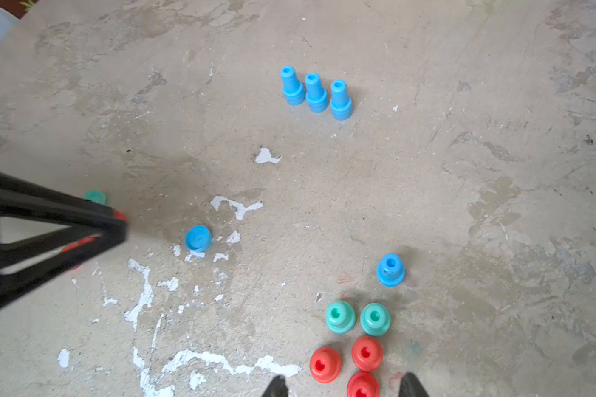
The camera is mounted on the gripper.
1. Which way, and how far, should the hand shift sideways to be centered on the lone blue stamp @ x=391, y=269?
42 mm to the right
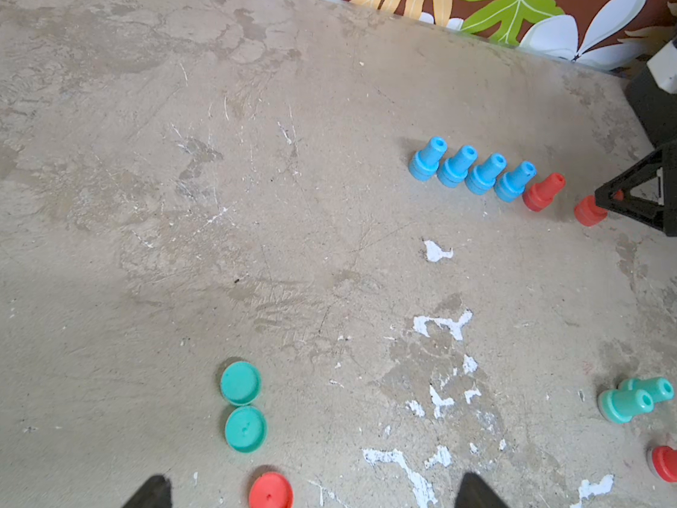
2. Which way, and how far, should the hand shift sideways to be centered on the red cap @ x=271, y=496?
28 mm to the left
